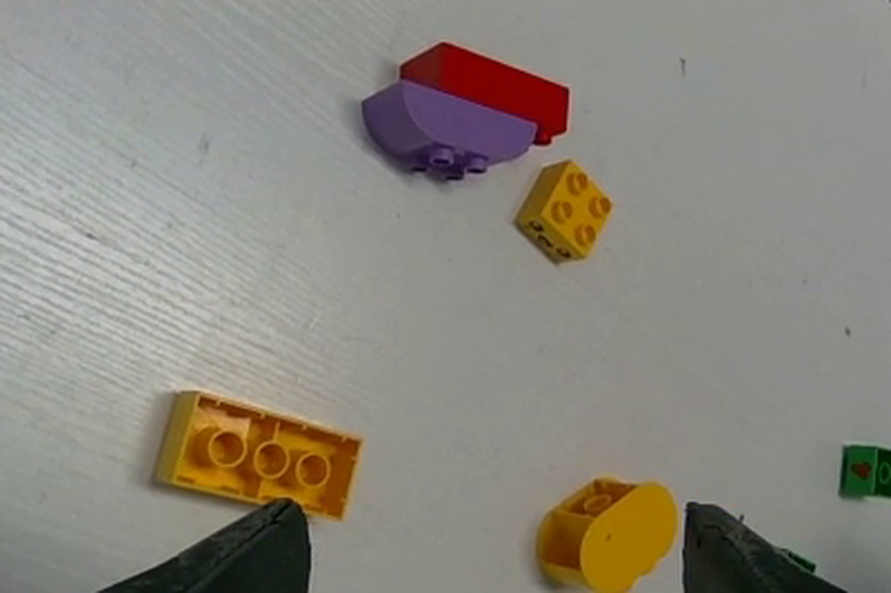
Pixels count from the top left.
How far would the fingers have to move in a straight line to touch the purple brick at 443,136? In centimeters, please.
Roughly 22.1 centimeters
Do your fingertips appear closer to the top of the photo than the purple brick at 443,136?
No
